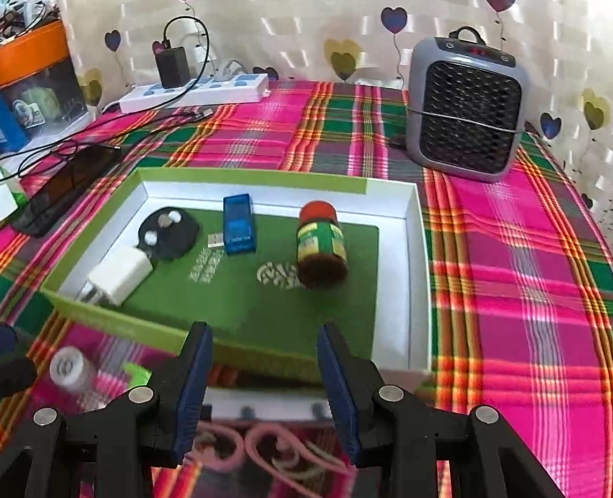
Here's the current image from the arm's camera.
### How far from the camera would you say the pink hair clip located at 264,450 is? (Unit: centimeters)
That's 13.5 centimeters.

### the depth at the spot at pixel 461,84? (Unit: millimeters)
Estimated at 241 millimeters.

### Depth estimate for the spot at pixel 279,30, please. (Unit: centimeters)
Somewhere near 45.4 centimeters.

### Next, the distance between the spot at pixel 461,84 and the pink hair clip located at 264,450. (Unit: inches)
The distance is about 11.9 inches.

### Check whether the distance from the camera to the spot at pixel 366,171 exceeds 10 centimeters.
Yes

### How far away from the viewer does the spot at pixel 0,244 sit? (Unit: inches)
Close to 9.8 inches.

